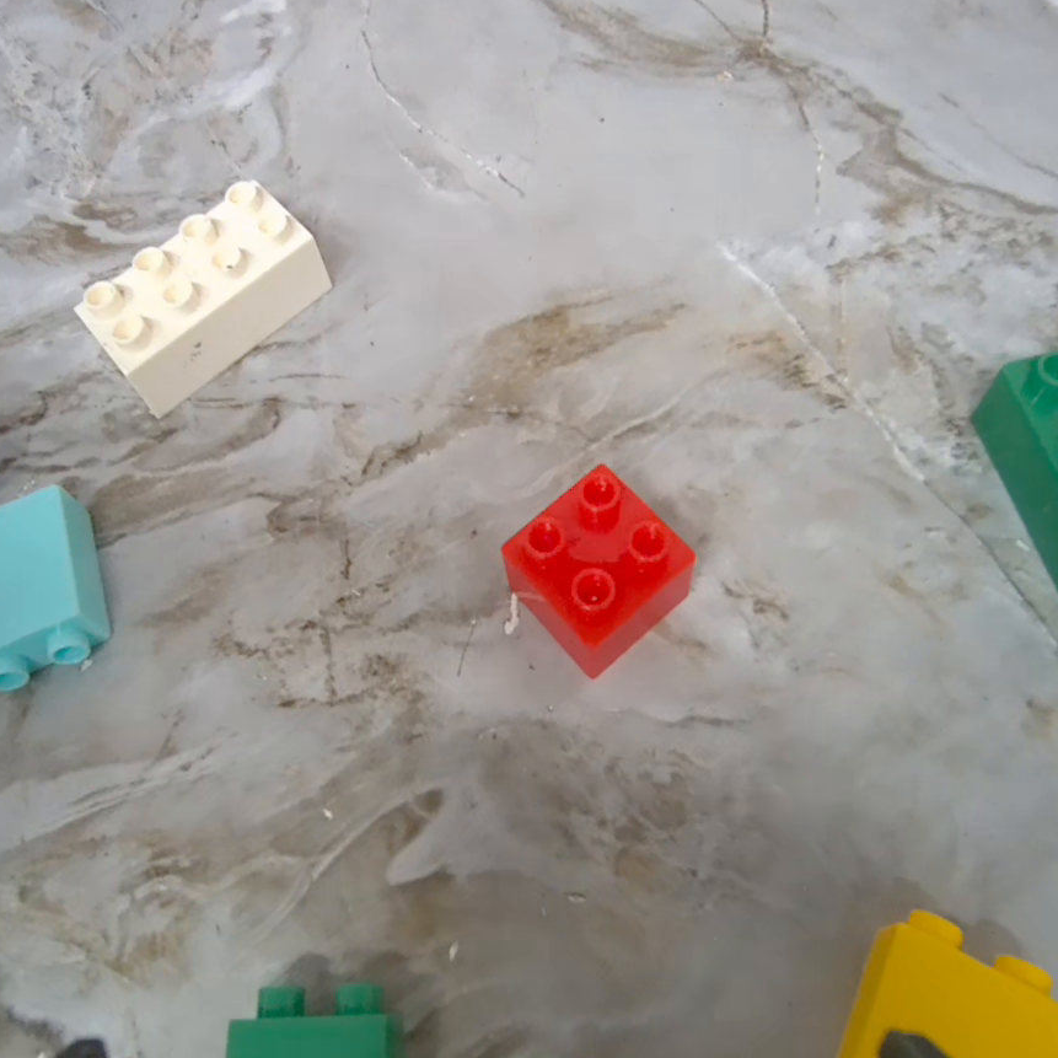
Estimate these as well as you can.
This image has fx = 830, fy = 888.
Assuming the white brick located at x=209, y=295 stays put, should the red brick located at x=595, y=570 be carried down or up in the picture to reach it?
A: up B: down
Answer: A: up
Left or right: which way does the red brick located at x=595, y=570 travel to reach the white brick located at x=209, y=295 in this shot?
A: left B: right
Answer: A: left
